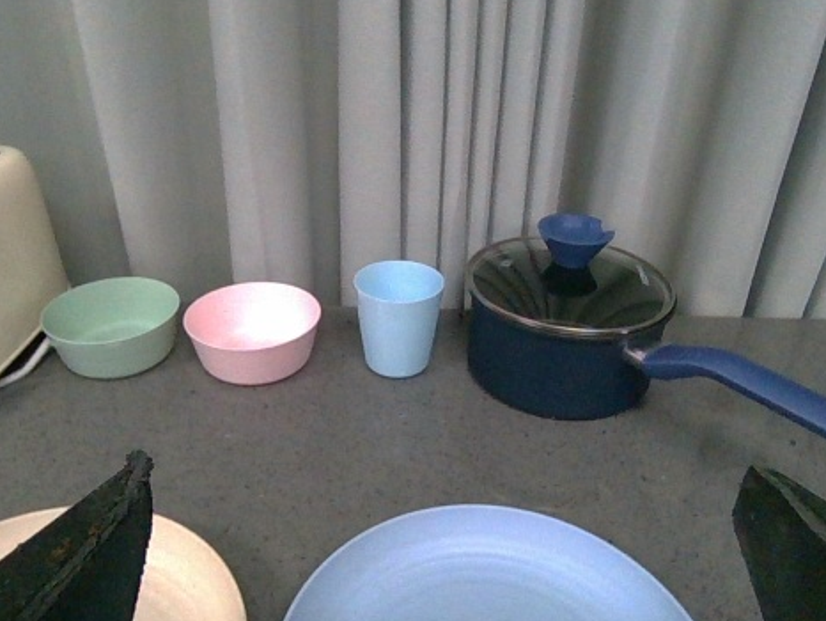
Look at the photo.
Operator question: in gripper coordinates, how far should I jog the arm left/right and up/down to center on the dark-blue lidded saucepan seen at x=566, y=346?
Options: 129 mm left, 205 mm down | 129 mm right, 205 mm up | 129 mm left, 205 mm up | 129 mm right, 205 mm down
129 mm right, 205 mm down
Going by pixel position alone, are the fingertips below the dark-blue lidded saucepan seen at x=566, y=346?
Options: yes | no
yes
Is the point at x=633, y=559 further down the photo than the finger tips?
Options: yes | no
yes
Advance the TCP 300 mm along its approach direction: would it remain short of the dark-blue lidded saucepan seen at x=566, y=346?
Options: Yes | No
Yes
